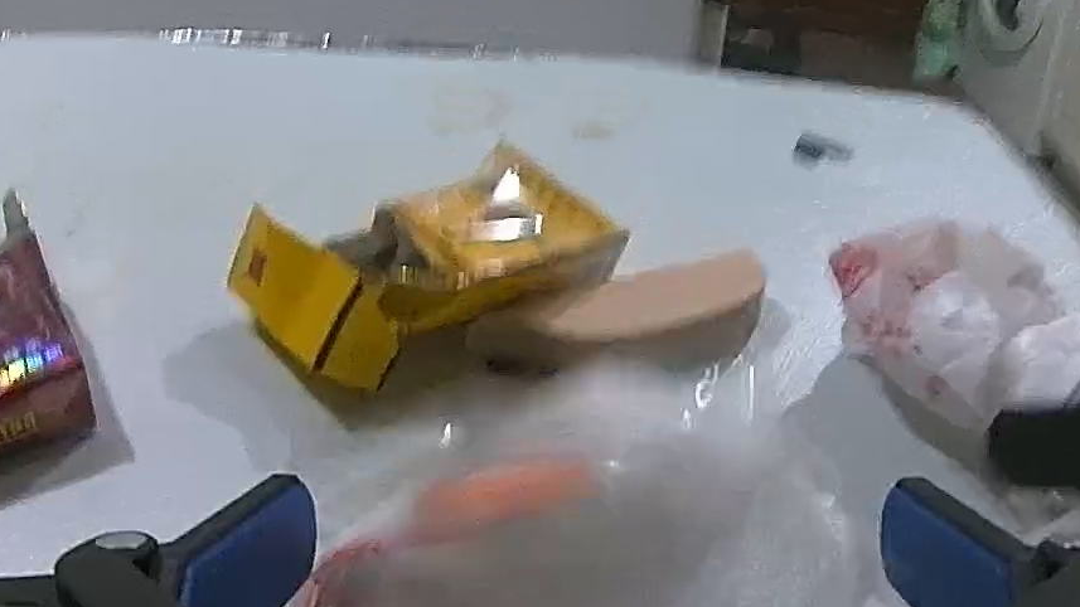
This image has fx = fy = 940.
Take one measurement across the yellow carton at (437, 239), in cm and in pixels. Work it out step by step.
Real size: about 9.6 cm
Edges: (258, 326), (558, 182)
Apparent size = sqrt((558 - 258)^2 + (326 - 182)^2) = 333 px
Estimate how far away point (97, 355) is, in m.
0.241
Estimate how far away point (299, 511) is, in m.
0.128
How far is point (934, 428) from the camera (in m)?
0.243
